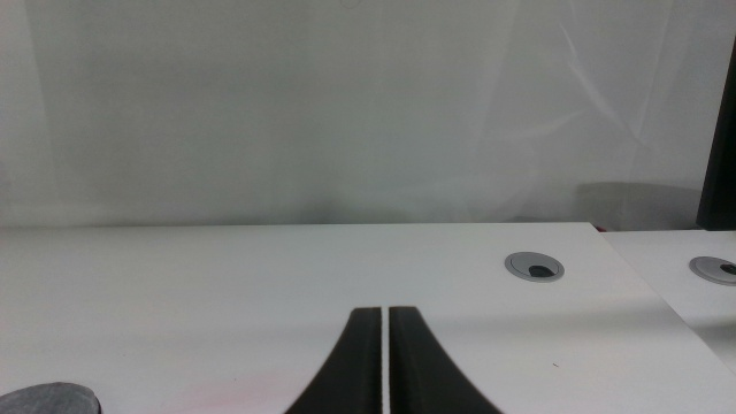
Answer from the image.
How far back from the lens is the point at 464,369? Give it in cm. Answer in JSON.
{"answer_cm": 39.3}

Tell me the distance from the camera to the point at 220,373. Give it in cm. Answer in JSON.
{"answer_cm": 38.5}

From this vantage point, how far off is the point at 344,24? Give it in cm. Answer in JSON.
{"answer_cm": 54.8}

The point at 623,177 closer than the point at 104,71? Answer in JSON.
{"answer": false}

